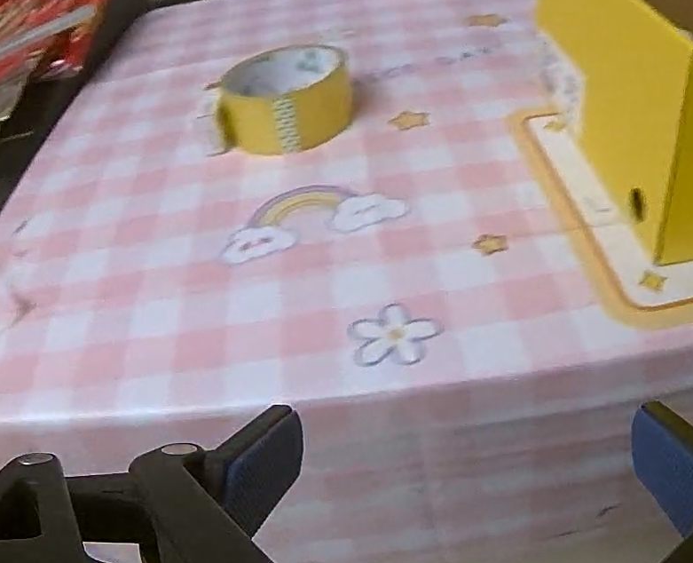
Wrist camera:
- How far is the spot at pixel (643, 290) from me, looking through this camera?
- about 300 mm
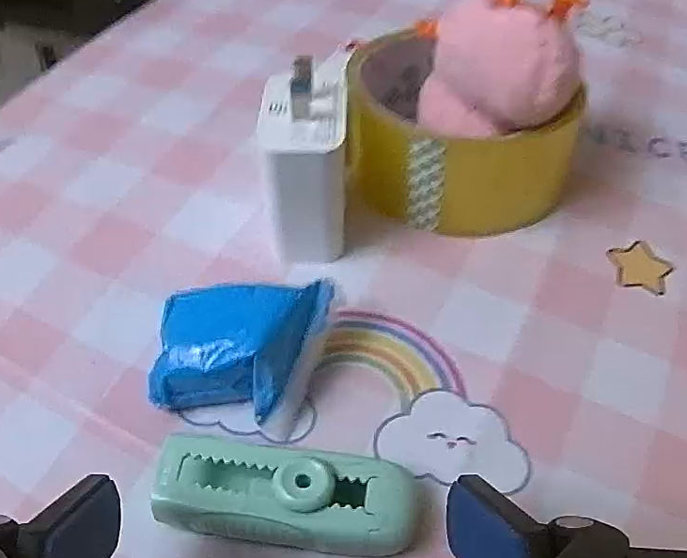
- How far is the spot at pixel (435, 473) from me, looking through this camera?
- about 194 mm
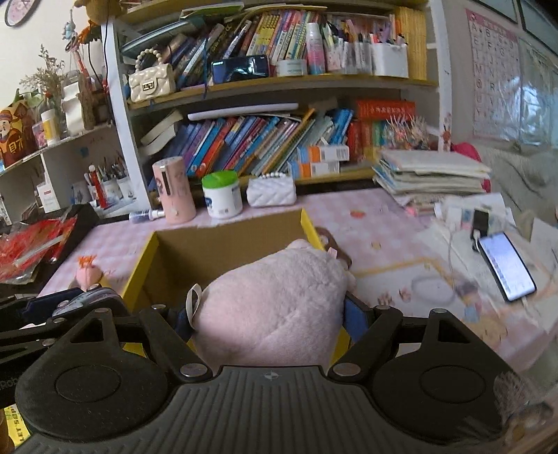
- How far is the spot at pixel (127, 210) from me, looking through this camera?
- about 815 mm
